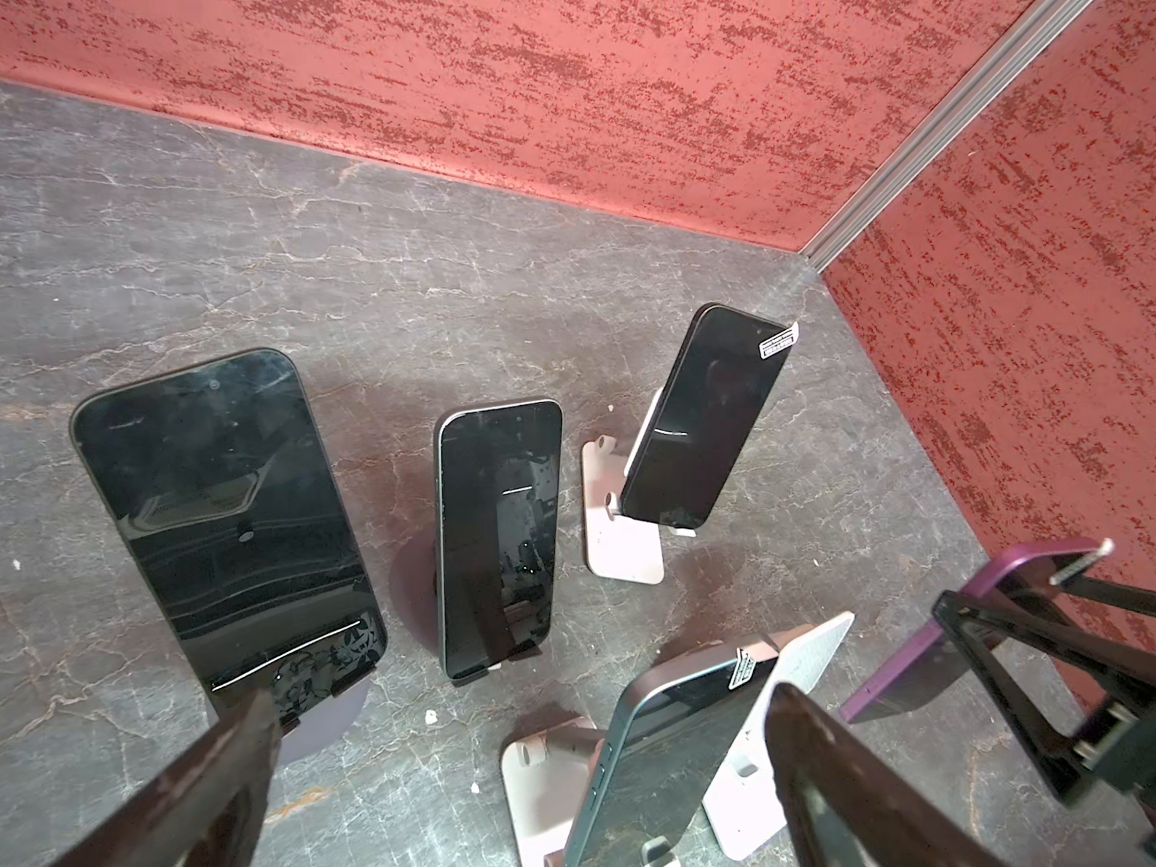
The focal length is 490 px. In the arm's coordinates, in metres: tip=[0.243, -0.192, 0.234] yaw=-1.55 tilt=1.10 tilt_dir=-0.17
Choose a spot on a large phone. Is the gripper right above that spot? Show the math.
Large phone: at (222, 523)
Where the gripper would land: (379, 761)
Error right in the image ≈ -0.084 m
Error up in the image ≈ 0.066 m
Image right, in the arm's axes = (cos(yaw), sin(yaw)) = (cos(-1.55), sin(-1.55)) = (0.021, -1.000)
Image up, in the arm's axes = (-sin(yaw), cos(yaw)) = (1.000, 0.021)
Move = error right × image right + error up × image up = -0.084 × (0.021, -1.000) + 0.066 × (1.000, 0.021) = (0.064, 0.085) m
New position = tip + move = (0.243, -0.192) + (0.064, 0.085) = (0.307, -0.107) m
Distance to move = √(0.064² + 0.085²) = 0.106 m
Lined up (within 0.02 m)? 0.106 ≥ 0.02, so no
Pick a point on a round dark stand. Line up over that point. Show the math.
Round dark stand: at (336, 726)
Where the gripper would land: (379, 761)
Error right in the image ≈ -0.026 m
Error up in the image ≈ 0.016 m
Image right, in the arm's axes = (cos(yaw), sin(yaw)) = (cos(-1.55), sin(-1.55)) = (0.021, -1.000)
Image up, in the arm's axes = (-sin(yaw), cos(yaw)) = (1.000, 0.021)
Move = error right × image right + error up × image up = -0.026 × (0.021, -1.000) + 0.016 × (1.000, 0.021) = (0.015, 0.026) m
New position = tip + move = (0.243, -0.192) + (0.015, 0.026) = (0.258, -0.166) m
Distance to move = √(0.015² + 0.026²) = 0.030 m
Lined up before the move (within 0.02 m)? 0.030 ≥ 0.02, so no
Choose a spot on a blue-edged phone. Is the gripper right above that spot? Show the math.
Blue-edged phone: at (646, 757)
Where the gripper would land: (379, 761)
Error right in the image ≈ 0.080 m
Error up in the image ≈ -0.002 m
Image right, in the arm's axes = (cos(yaw), sin(yaw)) = (cos(-1.55), sin(-1.55)) = (0.021, -1.000)
Image up, in the arm's axes = (-sin(yaw), cos(yaw)) = (1.000, 0.021)
Move = error right × image right + error up × image up = 0.080 × (0.021, -1.000) + (-0.002) × (1.000, 0.021) = (0.000, -0.080) m
New position = tip + move = (0.243, -0.192) + (0.000, -0.080) = (0.243, -0.272) m
Distance to move = √(0.000² + (-0.080)²) = 0.080 m
Lined up (within 0.02 m)? 0.080 ≥ 0.02, so no
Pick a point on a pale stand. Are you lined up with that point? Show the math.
Pale stand: at (539, 787)
Where the gripper would land: (379, 761)
Error right in the image ≈ 0.092 m
Error up in the image ≈ -0.011 m
Image right, in the arm's axes = (cos(yaw), sin(yaw)) = (cos(-1.55), sin(-1.55)) = (0.021, -1.000)
Image up, in the arm's axes = (-sin(yaw), cos(yaw)) = (1.000, 0.021)
Move = error right × image right + error up × image up = 0.092 × (0.021, -1.000) + (-0.011) × (1.000, 0.021) = (-0.009, -0.092) m
New position = tip + move = (0.243, -0.192) + (-0.009, -0.092) = (0.234, -0.284) m
Distance to move = √((-0.009)² + (-0.092)²) = 0.092 m
Lined up (within 0.02 m)? 0.092 ≥ 0.02, so no
